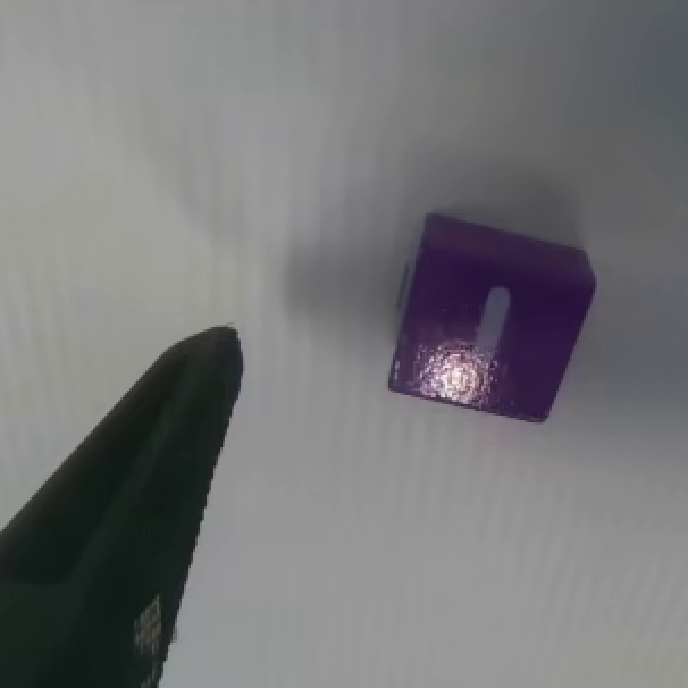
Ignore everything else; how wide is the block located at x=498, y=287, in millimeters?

30

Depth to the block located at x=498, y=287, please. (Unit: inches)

4.8

